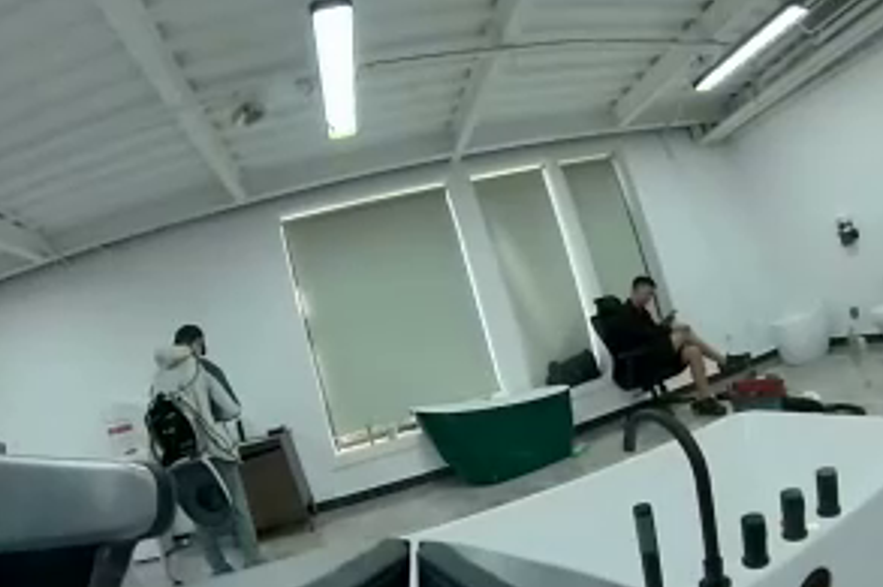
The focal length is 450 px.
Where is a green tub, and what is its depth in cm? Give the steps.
Position in the image: (492, 437)
Edges: (435, 448), (572, 426)
Size in pixels = √((572 - 435)² + (448 - 426)²) = 139 px
Physical size ≈ 105.1 cm
Depth = focal length × physical size / size in pixels = 450 × 105.1 / 139 = 340.3 cm
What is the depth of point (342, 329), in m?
3.874
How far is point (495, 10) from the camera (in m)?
2.385
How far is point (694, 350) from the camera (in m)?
3.273
